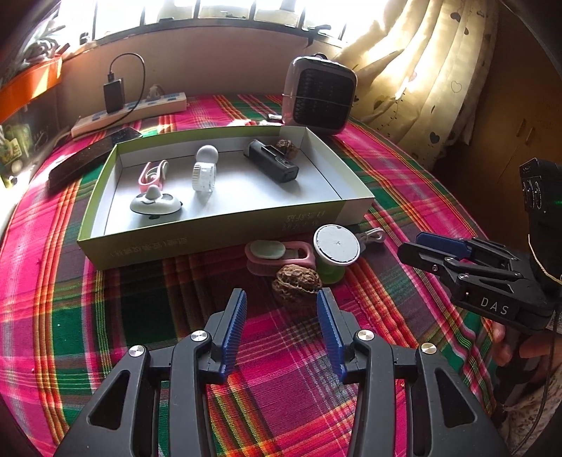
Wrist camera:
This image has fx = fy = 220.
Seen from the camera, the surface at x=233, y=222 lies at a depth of 5.5 in.
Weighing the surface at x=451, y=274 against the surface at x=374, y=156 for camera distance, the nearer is the surface at x=451, y=274.
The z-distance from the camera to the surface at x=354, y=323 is 3.4 in.
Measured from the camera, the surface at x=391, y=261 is 7.3 in away.
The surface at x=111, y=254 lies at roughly 4.5 in from the camera.
